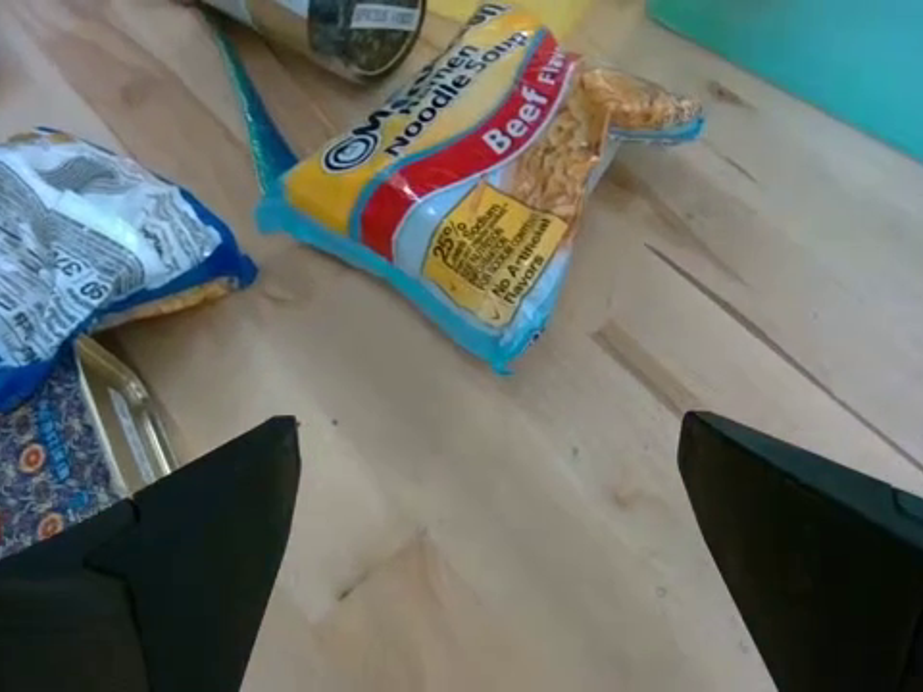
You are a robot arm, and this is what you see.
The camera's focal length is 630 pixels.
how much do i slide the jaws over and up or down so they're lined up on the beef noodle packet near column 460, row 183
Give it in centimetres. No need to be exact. Adjust 1cm to the left and 3cm up.
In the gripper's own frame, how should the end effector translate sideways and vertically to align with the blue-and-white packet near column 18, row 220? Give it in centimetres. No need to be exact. Move 15cm to the left and 2cm up.
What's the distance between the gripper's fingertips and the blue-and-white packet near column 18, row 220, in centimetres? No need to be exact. 18cm.
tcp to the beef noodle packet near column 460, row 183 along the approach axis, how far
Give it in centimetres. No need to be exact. Roughly 11cm ahead of the tips.
